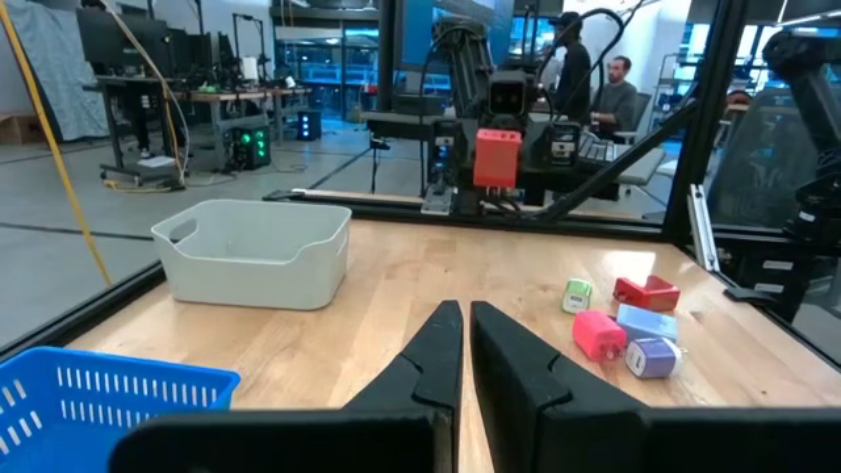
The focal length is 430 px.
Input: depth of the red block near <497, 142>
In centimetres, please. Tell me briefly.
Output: Estimated at 48.1 cm.
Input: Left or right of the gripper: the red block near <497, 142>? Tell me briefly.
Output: Right, I think.
